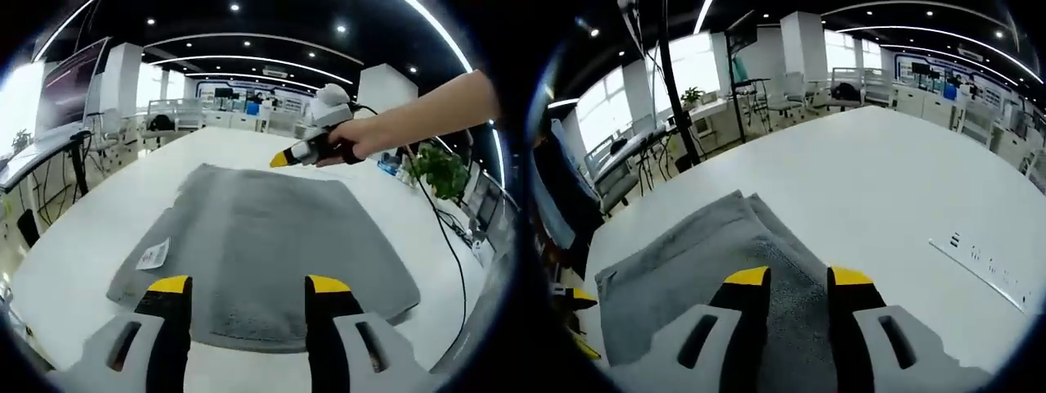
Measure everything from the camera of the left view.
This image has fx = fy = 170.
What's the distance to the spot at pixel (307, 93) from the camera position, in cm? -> 527.1 cm
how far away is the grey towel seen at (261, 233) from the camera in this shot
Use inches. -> 8.9 in
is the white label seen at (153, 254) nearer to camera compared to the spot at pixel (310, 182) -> Yes
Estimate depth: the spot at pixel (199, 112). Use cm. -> 245.6 cm
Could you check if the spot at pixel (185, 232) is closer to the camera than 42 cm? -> Yes
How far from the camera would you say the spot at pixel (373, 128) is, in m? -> 0.191 m
